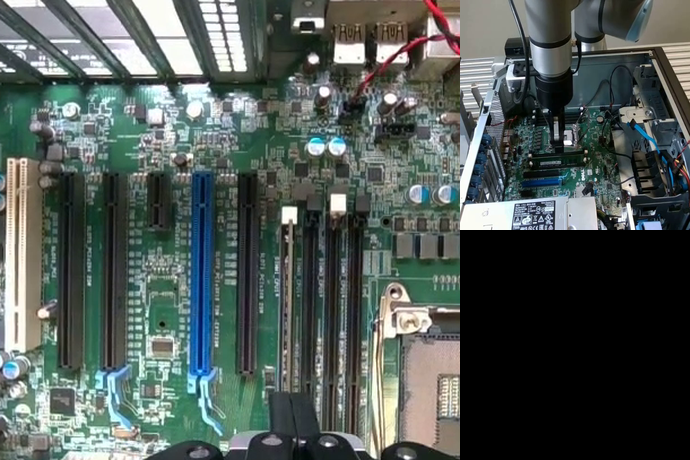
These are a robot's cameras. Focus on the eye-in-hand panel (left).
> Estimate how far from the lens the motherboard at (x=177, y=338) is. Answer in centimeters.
About 20.9 centimeters.
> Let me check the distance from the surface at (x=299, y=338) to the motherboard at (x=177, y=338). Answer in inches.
Close to 2.2 inches.
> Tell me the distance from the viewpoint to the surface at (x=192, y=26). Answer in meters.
I'd say 0.154 meters.
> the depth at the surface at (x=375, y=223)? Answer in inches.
Its depth is about 7.9 inches.
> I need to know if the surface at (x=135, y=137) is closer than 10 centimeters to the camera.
no
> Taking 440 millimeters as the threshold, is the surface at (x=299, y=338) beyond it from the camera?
no
